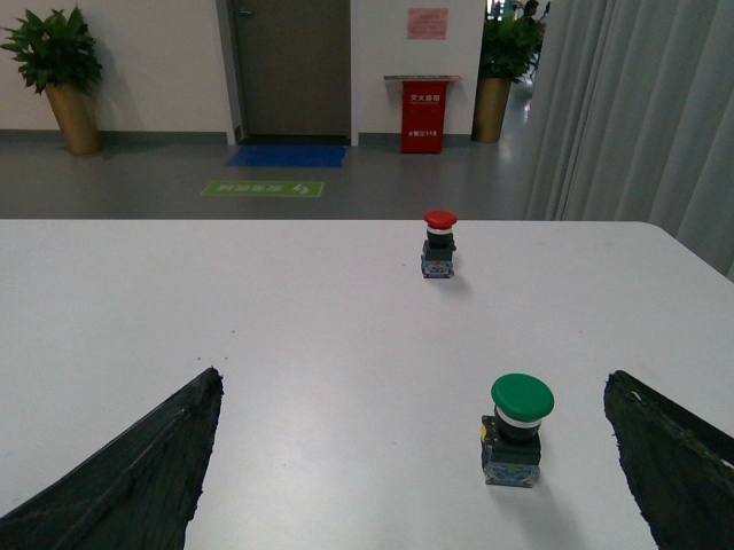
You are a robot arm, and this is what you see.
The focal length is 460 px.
Q: Give the depth of pixel x=115, y=398 relative to the camera. (Unit: millimeters) Number only.
A: 376
Q: How much extra depth does pixel x=101, y=364 have over pixel x=679, y=462? (Unit: millimeters) Number only.
A: 334
Q: What is the distance between the camera and pixel x=146, y=322? (Unit: millimeters) Number only.
A: 468
